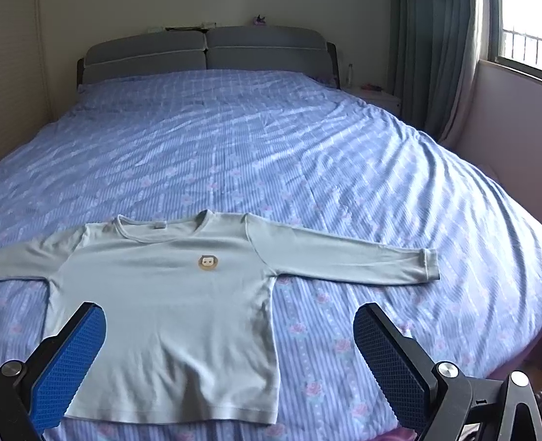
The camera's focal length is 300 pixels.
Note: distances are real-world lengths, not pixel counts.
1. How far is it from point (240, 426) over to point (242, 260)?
25.6 cm
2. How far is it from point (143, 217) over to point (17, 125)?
189.0 cm
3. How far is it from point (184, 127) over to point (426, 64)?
187.2 cm
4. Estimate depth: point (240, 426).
28.0 cm
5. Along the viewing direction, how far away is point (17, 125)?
147.4 cm
